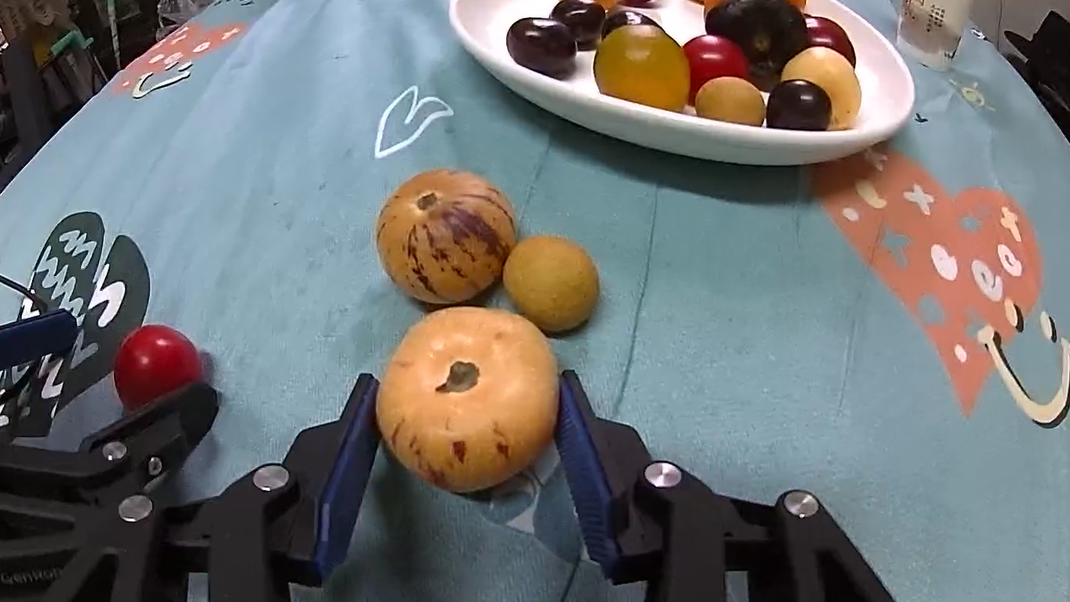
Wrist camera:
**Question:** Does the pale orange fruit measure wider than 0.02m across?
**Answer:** yes

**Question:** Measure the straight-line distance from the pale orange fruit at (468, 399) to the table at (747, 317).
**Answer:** Roughly 0.092m in a straight line.

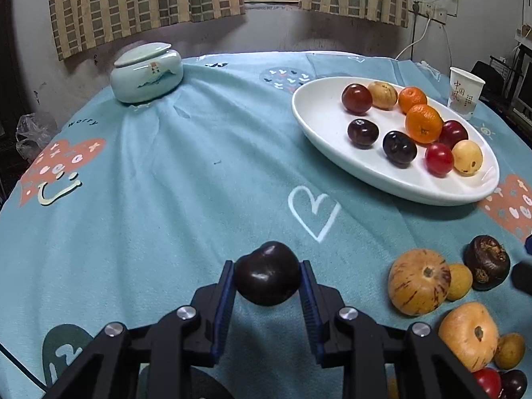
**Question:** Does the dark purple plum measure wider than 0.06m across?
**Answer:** no

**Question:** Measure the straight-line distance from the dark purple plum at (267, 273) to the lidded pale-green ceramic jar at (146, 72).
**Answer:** Roughly 0.373m in a straight line.

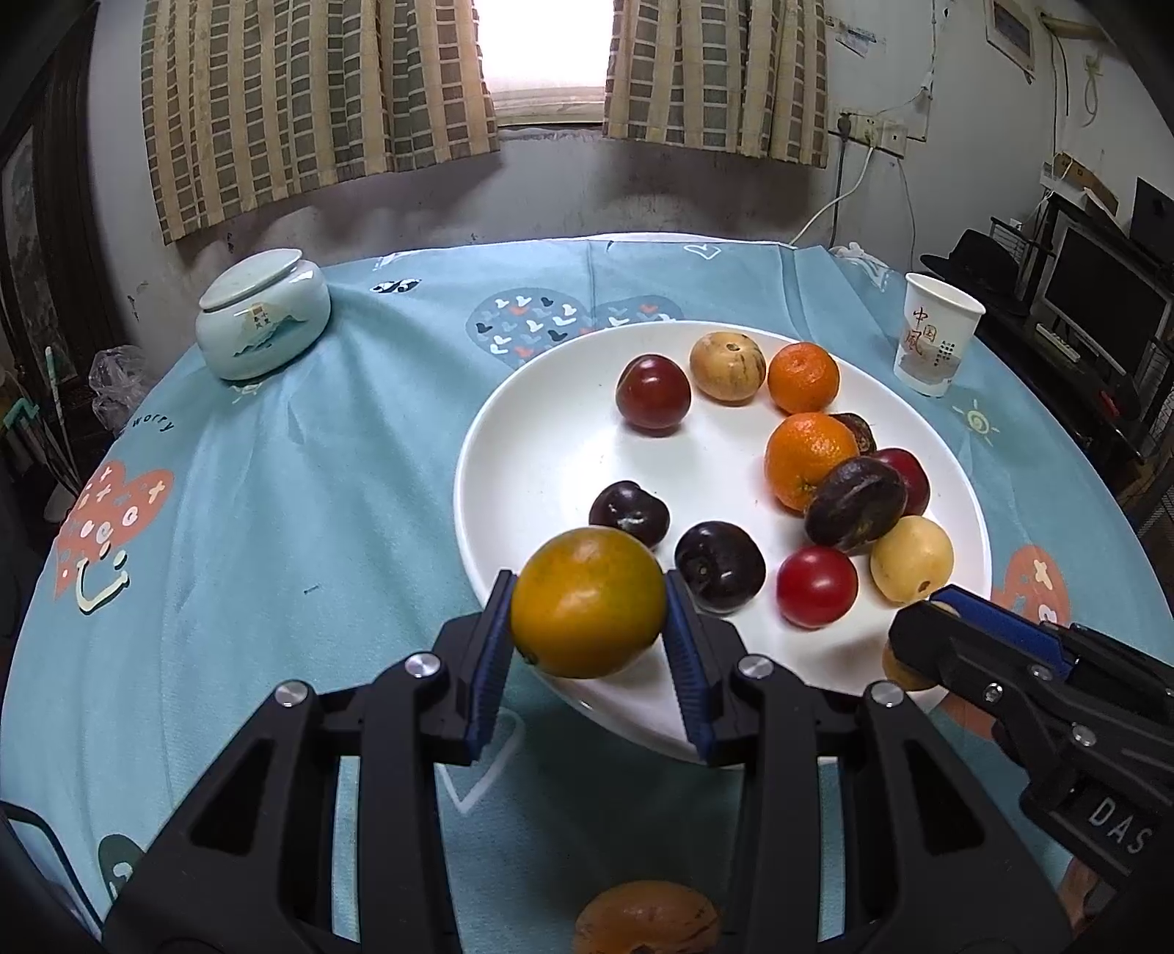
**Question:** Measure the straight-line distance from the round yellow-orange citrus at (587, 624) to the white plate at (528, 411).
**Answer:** Roughly 0.150m in a straight line.

